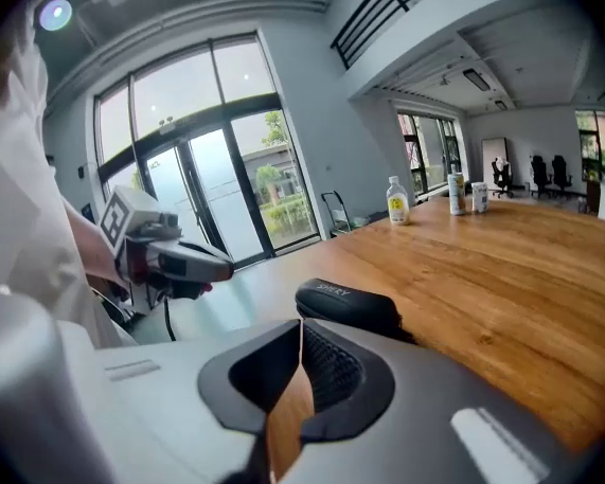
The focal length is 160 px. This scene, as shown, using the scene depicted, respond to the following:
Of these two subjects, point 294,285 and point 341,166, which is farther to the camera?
point 341,166

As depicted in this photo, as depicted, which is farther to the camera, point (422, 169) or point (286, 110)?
point (422, 169)

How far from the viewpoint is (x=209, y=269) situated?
0.15 m

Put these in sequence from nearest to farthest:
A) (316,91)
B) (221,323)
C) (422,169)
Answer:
(221,323) < (316,91) < (422,169)

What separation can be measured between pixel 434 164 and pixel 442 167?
397 mm

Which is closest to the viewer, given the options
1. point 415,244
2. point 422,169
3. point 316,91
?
point 415,244

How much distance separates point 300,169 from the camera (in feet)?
8.88

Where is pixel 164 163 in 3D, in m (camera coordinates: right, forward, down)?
(-2.242, 1.986, -1.279)

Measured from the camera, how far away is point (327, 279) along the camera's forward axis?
1.150ft

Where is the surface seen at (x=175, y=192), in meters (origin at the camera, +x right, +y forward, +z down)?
(-2.066, 2.154, -0.811)

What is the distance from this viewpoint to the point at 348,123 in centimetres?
239.9

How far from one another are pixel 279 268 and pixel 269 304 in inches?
6.81

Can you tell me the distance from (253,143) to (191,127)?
1.09 metres

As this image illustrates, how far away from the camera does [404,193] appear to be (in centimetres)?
48.5

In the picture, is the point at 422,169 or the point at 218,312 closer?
the point at 218,312

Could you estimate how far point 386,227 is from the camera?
536mm

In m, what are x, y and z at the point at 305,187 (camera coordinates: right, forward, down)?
(0.057, 2.776, -0.962)

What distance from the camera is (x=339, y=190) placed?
2631mm

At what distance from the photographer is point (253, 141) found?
95.58 inches

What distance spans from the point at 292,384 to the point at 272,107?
3307mm

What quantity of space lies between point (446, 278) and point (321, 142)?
276.0 centimetres

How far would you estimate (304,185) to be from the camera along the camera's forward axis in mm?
2787

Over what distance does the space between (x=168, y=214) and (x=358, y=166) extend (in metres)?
2.99
